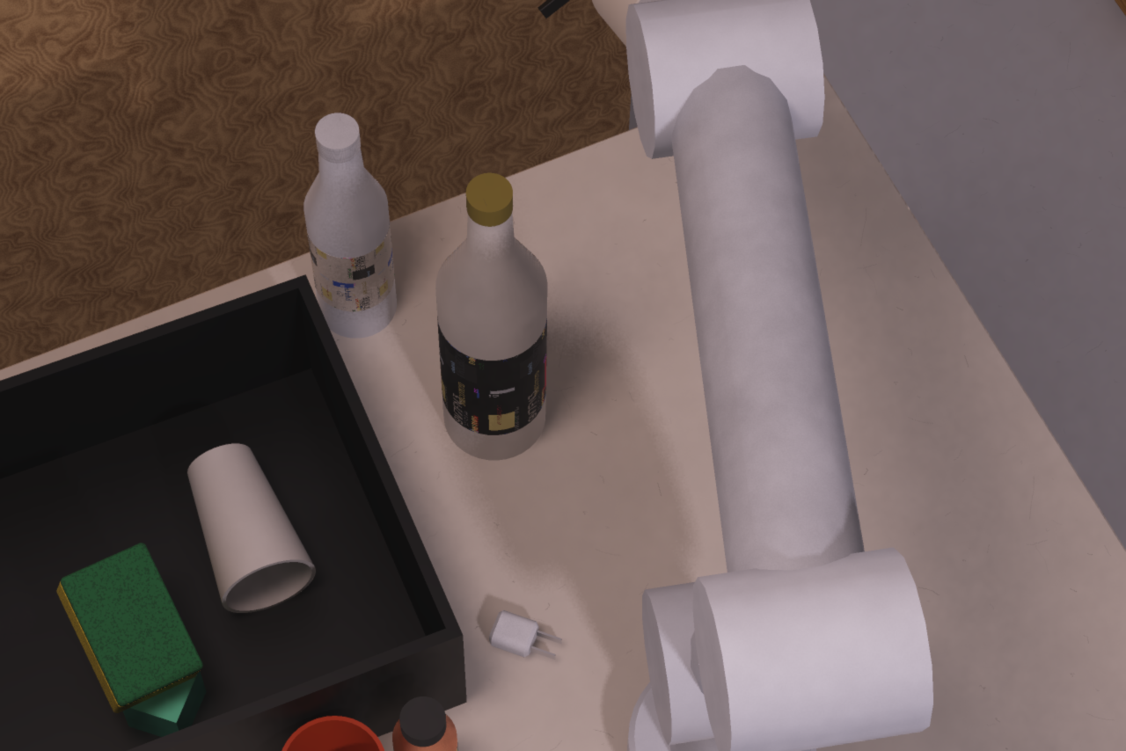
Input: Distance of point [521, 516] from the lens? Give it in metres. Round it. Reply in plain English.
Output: The depth is 1.8 meters.
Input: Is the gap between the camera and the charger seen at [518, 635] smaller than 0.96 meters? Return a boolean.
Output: false
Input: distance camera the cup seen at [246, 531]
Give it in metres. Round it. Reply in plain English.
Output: Close to 1.7 meters.
